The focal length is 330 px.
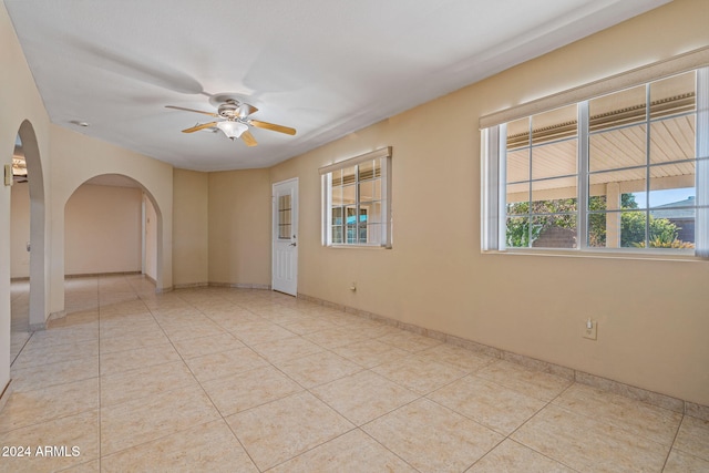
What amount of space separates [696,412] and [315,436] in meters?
2.27

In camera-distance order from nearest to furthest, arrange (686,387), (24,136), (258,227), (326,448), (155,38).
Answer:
1. (326,448)
2. (686,387)
3. (155,38)
4. (24,136)
5. (258,227)

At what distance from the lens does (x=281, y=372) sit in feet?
8.73

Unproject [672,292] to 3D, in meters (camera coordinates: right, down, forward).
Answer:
(1.98, 0.35, 2.07)

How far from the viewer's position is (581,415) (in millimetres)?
2035

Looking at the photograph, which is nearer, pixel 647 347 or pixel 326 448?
pixel 326 448

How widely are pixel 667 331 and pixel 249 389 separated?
277cm

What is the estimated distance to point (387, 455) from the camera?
1664 millimetres

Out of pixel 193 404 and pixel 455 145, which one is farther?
pixel 455 145

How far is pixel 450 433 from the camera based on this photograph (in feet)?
6.07

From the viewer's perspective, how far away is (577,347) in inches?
97.6

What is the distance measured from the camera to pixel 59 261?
170 inches

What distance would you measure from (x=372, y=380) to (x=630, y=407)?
1.68 m

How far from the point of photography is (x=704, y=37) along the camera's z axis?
1.98m

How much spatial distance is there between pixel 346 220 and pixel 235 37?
2831 millimetres

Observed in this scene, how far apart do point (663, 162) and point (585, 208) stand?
1.69 feet

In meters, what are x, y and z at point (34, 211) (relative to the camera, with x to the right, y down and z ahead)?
(-3.62, -0.29, 3.77)

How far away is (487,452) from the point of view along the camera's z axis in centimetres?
170

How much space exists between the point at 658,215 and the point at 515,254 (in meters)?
0.95

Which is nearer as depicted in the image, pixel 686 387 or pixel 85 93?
pixel 686 387

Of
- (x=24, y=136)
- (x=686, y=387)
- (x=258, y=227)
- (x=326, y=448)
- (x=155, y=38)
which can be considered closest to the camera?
(x=326, y=448)

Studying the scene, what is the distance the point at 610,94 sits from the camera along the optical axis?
2.38 meters

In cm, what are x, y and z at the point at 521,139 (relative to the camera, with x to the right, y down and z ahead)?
(147, -86, 294)
